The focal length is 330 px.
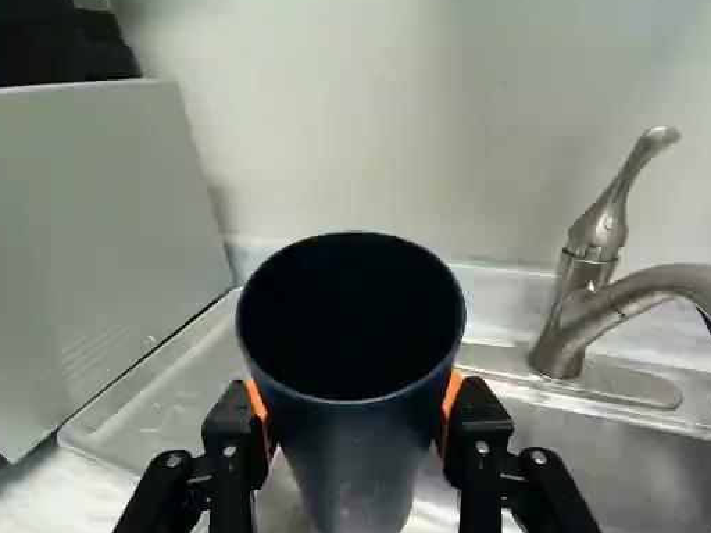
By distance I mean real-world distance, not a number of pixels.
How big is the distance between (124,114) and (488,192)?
42.6 centimetres

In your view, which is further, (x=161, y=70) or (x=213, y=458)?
(x=161, y=70)

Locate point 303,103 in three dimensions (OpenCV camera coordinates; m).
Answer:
(-0.069, -0.212, 0.462)

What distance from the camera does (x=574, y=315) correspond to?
12.60 inches

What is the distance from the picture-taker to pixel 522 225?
437mm

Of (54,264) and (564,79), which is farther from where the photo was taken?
(564,79)

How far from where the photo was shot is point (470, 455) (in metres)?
0.11

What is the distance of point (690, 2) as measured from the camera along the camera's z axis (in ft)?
1.01

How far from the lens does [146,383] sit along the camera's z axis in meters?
0.39

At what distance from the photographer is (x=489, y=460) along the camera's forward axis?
110 millimetres

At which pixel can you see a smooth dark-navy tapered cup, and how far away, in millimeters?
(360, 444), 97 millimeters

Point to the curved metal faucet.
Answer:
[653, 293]

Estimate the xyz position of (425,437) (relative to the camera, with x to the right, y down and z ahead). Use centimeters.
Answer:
(2.5, 6.1, 11.1)

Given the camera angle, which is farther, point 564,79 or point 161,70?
point 161,70

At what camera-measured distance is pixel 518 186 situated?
420 mm

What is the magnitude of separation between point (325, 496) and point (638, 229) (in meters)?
0.46

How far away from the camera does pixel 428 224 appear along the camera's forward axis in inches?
18.82

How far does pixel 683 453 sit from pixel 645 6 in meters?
0.43

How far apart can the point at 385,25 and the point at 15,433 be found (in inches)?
21.82
